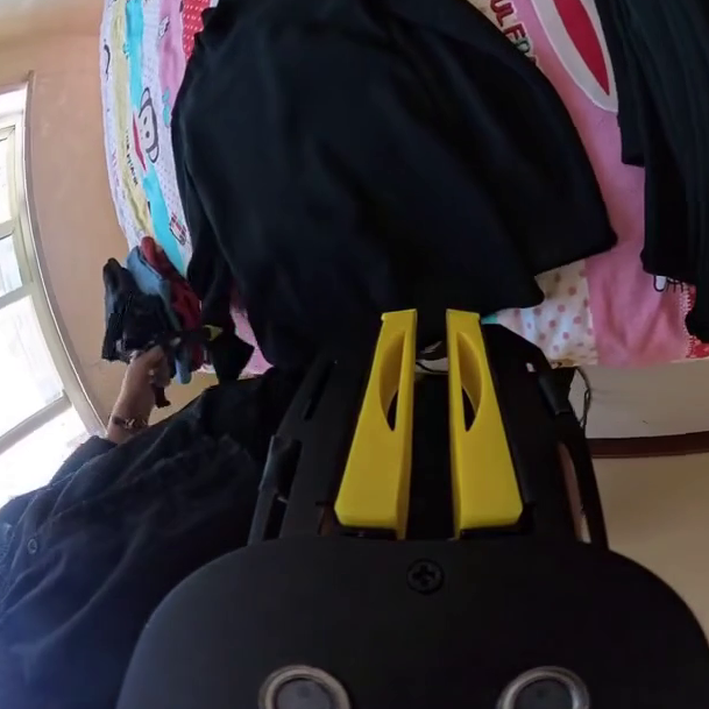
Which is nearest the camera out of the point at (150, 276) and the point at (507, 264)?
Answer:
The point at (507, 264).
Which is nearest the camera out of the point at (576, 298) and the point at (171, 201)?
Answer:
The point at (576, 298).
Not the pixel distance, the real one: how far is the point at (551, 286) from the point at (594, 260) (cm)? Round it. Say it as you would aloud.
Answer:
Five centimetres.
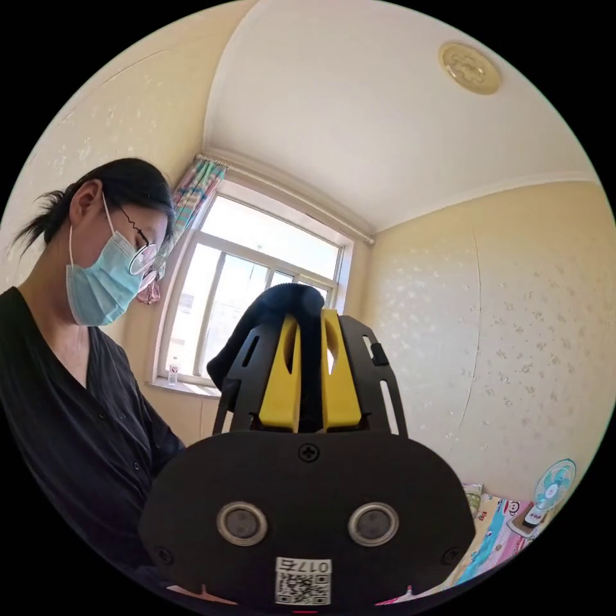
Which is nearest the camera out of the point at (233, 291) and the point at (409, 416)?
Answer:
The point at (409, 416).
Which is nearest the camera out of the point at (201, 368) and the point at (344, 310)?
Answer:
The point at (201, 368).
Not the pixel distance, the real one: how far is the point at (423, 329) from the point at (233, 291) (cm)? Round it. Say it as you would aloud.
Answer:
Two hundred five centimetres.
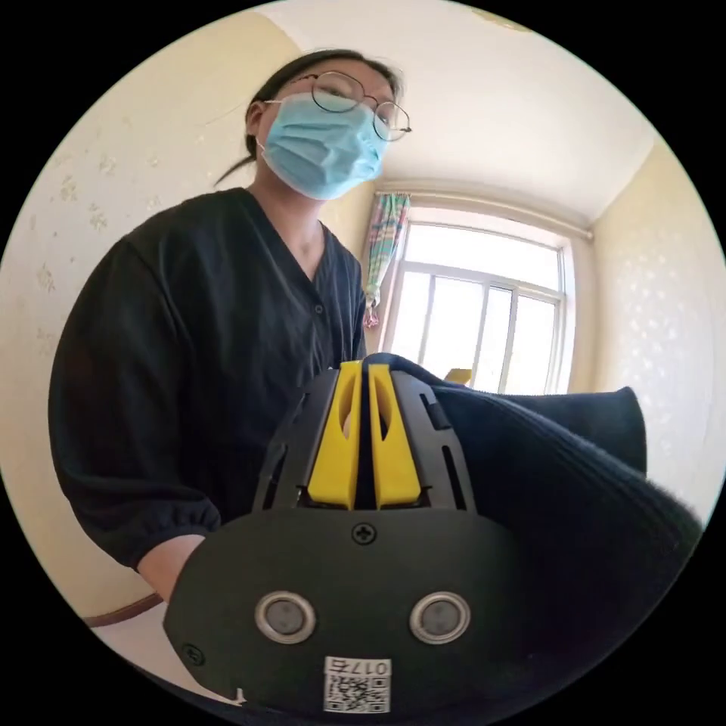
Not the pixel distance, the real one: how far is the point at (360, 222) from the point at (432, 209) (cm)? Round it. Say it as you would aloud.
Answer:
Eighty-seven centimetres.
